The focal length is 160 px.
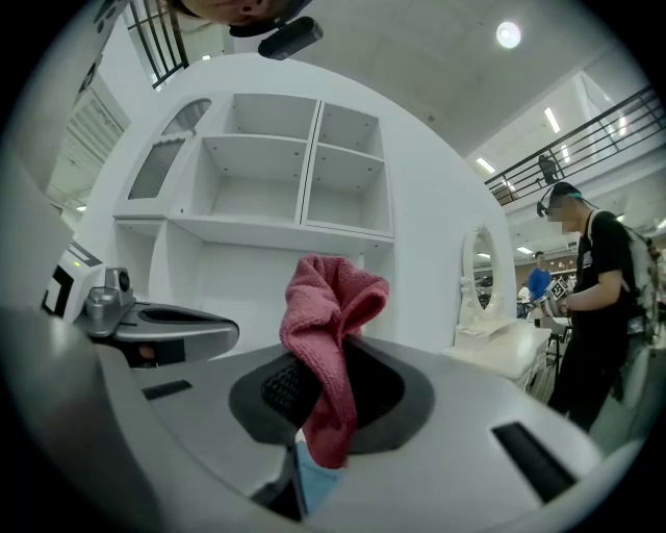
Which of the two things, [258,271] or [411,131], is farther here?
[411,131]

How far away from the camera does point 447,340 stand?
0.76 metres

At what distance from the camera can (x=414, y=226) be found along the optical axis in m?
0.80

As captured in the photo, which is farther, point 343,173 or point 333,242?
point 343,173

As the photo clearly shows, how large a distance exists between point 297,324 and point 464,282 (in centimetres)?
111.6

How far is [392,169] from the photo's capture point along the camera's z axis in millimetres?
829

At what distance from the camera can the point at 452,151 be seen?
113.6 cm

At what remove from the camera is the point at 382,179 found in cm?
52.8

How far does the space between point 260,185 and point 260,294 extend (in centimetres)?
47.6

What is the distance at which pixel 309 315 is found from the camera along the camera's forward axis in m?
0.08

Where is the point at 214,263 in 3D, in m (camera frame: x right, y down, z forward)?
(-0.494, 0.006, 0.542)

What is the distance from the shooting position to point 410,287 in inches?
28.83

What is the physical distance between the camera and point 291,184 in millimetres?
662

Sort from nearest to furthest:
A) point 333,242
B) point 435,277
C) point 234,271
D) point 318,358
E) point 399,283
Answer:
point 318,358
point 399,283
point 333,242
point 234,271
point 435,277

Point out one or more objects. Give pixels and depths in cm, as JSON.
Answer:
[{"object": "bunched pink terry cloth", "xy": [331, 311], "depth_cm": 9.3}]

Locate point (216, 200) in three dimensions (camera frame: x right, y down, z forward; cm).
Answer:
(-53.0, -27.5, 56.8)

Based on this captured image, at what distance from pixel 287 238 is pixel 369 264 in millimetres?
328

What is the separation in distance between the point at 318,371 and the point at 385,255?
1.560ft
